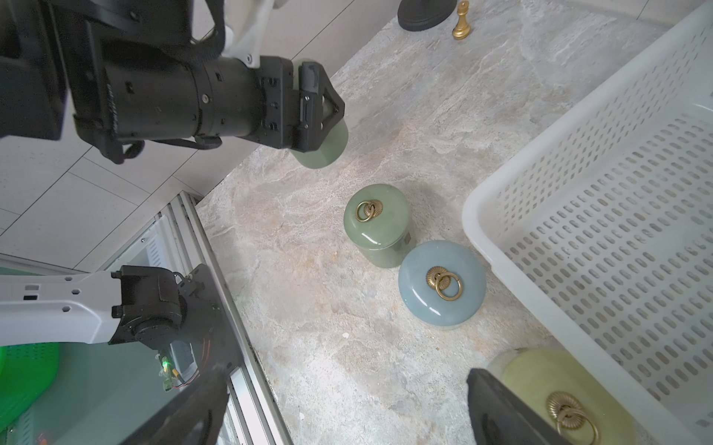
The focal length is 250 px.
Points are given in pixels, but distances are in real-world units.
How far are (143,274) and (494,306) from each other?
0.452m

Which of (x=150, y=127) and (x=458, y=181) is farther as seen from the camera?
(x=458, y=181)

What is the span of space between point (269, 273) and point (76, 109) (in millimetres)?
309

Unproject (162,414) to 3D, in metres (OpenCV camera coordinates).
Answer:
(-0.047, 0.043, 0.064)

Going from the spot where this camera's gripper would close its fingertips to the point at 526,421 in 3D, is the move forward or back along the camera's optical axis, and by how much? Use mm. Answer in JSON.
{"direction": "back", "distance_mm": 26}

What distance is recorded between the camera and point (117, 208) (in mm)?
548

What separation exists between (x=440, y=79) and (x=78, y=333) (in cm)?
60.8

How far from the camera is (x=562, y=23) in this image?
0.394 meters

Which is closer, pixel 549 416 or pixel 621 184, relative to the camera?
pixel 549 416

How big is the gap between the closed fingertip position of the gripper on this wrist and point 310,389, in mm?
287

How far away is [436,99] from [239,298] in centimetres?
46.7

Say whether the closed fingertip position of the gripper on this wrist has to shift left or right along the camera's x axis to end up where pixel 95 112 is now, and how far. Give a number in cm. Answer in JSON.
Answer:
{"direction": "left", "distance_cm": 15.5}

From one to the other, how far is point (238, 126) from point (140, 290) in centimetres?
24.9

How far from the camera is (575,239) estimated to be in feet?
0.947

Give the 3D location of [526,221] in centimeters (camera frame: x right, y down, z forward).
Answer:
(22.5, -1.4, 31.1)

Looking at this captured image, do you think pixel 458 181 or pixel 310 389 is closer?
pixel 310 389

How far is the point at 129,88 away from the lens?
0.156 metres

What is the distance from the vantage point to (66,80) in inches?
5.81

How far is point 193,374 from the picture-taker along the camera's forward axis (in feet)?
1.274

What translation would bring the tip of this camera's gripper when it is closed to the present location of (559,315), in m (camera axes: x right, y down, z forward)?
(0.161, 0.007, 0.093)

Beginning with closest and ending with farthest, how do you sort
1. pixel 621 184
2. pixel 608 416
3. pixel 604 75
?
pixel 608 416 → pixel 621 184 → pixel 604 75

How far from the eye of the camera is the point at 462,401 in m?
0.276

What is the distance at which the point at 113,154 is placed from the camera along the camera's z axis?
17.2cm

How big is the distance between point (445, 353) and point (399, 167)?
0.858ft

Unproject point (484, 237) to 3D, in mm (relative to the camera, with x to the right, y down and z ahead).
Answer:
(125, 4, 226)

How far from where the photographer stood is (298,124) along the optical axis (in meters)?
0.255

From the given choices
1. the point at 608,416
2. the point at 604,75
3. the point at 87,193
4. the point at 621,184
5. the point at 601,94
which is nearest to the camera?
the point at 608,416
